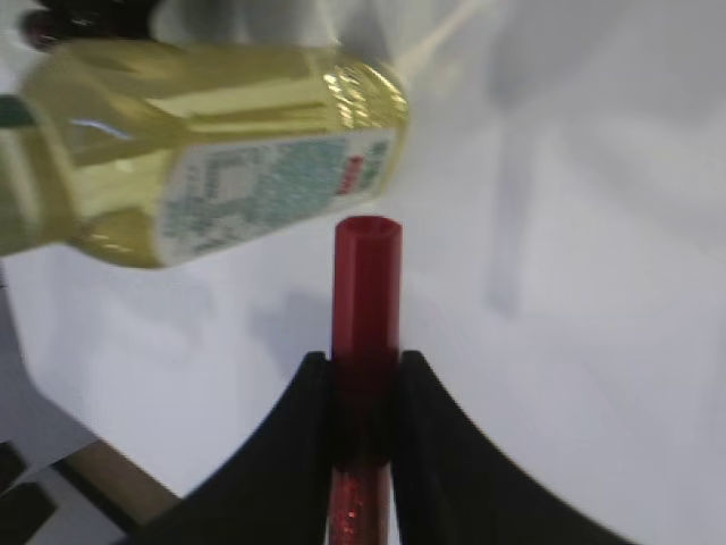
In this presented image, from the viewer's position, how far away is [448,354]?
0.27 m

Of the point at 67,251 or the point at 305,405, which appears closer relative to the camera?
the point at 305,405

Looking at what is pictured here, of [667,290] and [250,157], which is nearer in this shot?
[250,157]

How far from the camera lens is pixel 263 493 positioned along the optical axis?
70mm

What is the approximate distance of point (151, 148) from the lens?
0.15 m

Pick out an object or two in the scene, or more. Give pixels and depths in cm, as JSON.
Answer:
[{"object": "tube", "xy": [365, 295], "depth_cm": 9.9}]

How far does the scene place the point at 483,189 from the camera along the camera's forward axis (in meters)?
0.23

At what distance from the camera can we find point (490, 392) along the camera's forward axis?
26.1cm

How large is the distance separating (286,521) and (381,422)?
0.138 ft

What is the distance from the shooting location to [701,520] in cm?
21.6

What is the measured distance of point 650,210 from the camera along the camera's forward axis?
0.644ft

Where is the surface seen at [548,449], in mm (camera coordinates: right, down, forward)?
(82, 88, 250)

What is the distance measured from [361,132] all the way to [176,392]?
0.33 metres

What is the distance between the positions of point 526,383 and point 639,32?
0.478 ft

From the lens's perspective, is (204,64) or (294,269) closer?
(204,64)

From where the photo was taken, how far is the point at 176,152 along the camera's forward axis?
155 mm

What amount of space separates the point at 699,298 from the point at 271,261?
22.1 cm

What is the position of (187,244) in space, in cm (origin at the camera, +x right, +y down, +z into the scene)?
(-5.6, -0.2, 17.6)
